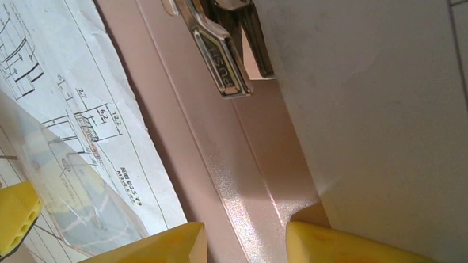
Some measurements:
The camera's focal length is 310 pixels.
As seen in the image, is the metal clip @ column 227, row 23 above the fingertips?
yes
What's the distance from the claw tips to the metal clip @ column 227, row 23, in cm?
6.1 cm
